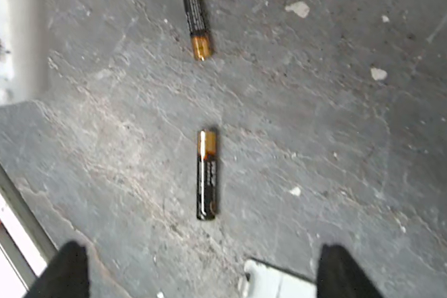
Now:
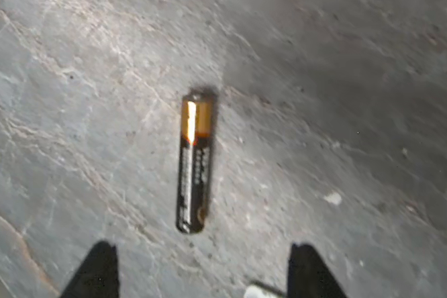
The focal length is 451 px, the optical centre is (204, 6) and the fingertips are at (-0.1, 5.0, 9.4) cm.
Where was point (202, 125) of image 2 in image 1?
[210, 147]
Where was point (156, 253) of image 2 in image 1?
[184, 245]
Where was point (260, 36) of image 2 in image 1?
[242, 90]
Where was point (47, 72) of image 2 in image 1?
[113, 126]
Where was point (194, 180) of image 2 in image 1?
[206, 182]
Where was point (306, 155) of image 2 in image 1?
[276, 164]
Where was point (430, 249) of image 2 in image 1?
[359, 219]
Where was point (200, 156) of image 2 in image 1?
[209, 166]
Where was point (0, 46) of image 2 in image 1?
[83, 111]
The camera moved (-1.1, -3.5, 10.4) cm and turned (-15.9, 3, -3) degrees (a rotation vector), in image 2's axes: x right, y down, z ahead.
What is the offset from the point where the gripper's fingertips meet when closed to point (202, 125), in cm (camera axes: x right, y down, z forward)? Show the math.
Same point in image 1: (210, 147)
Lens distortion: small
Corrected for the turn = (210, 147) rotated by (15.9, -3, 3) degrees = (183, 17)
Shift in y = 17 - 125 = -108 px
Pixels from centre = 17 - 6 = 11 px
Depth = (focal length * move down - pixels from centre * move ahead) / shift = (451 * (-3.5) - 11 * 10.4) / (-108) = (-1578.5 - 114.4) / (-108) = -1692.9 / (-108) = 15.7 cm
Right of the camera ≈ 0.0 cm
Down from the camera ≈ 3.9 cm
From the fingertips = (right, down, depth) - fingertips = (0.0, 3.9, 15.7) - (-0.1, 5.0, 9.4) = (0.1, -1.1, 6.3) cm
Between the fingers? no
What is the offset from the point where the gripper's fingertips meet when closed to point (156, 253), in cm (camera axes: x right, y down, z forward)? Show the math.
Same point in image 1: (184, 245)
Lens distortion: small
Corrected for the turn = (184, 245) rotated by (15.9, -3, 3) degrees = (155, 101)
Shift in y = 101 - 253 = -152 px
Pixels from centre = 101 - 6 = 95 px
Depth = (focal length * move down - pixels from centre * move ahead) / shift = (451 * (-3.5) - 95 * 10.4) / (-152) = (-1578.5 - 988) / (-152) = -2566.5 / (-152) = 16.9 cm
Right of the camera ≈ -1.7 cm
Down from the camera ≈ 8.6 cm
From the fingertips = (right, down, depth) - fingertips = (-1.7, 8.6, 16.9) - (-0.1, 5.0, 9.4) = (-1.6, 3.6, 7.5) cm
Between the fingers? no
